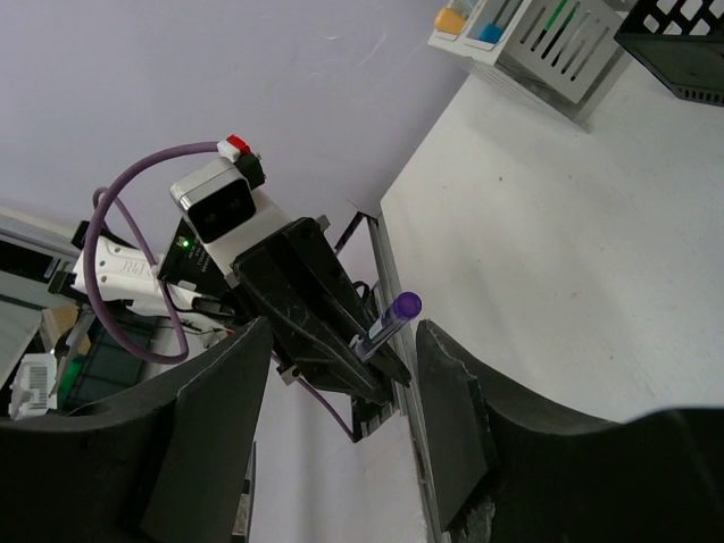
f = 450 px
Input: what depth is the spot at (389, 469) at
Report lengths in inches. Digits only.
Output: 20.3
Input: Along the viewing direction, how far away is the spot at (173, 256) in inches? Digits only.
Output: 13.1
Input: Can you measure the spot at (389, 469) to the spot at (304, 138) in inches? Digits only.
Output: 21.4
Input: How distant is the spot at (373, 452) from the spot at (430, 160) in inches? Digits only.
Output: 17.5
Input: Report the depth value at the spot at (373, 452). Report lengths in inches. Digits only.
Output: 22.0
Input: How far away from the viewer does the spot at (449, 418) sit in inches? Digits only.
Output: 3.7
